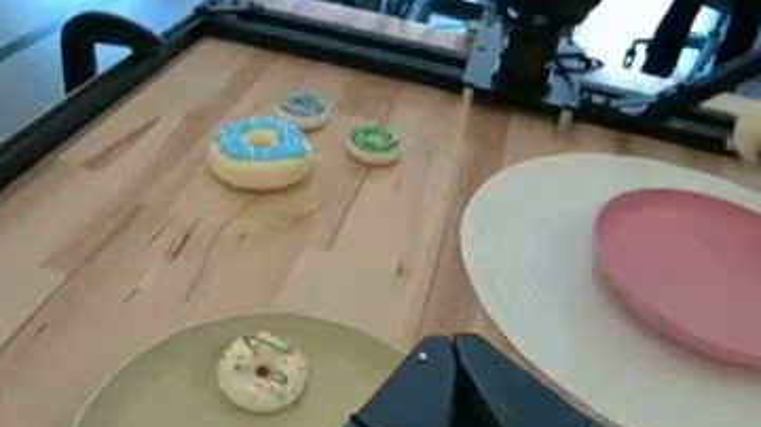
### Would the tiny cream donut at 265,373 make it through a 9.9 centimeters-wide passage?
yep

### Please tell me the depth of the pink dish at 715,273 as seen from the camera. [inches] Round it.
approx. 21 inches

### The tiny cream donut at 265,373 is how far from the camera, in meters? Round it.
approx. 0.38 meters

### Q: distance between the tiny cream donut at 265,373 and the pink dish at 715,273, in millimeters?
approx. 360 millimeters

